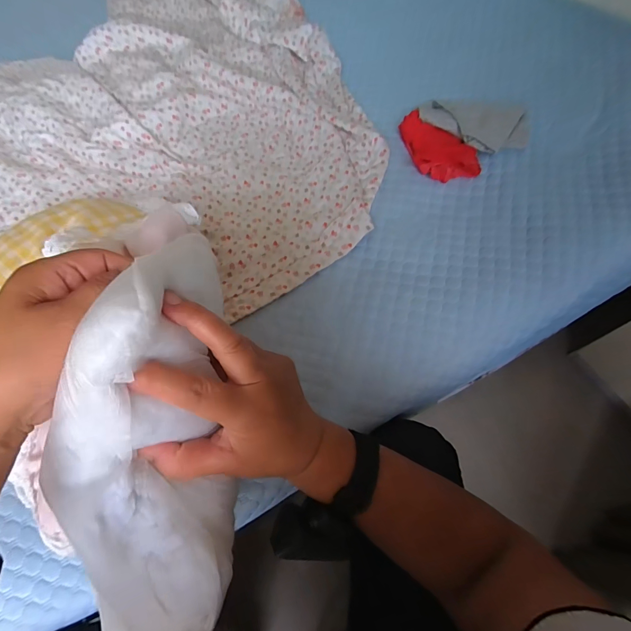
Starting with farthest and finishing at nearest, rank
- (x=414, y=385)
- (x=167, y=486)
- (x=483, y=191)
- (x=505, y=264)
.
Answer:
(x=483, y=191) > (x=505, y=264) > (x=414, y=385) > (x=167, y=486)

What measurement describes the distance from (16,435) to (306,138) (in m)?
0.58

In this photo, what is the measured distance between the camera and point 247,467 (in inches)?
9.18

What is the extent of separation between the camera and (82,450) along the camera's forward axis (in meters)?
0.18

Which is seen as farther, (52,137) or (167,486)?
(52,137)

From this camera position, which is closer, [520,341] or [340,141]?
[520,341]

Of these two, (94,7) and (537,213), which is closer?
(537,213)

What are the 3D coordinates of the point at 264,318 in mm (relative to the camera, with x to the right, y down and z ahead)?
(-68, 5, 449)

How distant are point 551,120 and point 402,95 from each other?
269mm

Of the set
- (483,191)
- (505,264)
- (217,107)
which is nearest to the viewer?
(505,264)

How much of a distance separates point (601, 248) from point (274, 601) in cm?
85.4

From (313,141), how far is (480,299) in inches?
15.44

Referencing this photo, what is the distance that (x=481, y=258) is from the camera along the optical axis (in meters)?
0.46

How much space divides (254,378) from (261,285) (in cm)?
27.0

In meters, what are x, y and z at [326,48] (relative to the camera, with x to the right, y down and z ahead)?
(0.021, -0.517, 0.653)

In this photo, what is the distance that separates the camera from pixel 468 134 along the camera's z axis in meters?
0.54

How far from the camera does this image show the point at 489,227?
0.48 meters

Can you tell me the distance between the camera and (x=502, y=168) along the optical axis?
0.52 m

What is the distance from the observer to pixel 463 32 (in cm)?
68.7

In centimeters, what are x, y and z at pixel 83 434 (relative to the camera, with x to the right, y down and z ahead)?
(-12.1, 6.2, 17.5)

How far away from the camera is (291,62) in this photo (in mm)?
661

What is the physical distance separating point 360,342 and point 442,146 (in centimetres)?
35.3

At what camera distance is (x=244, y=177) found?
1.876 ft
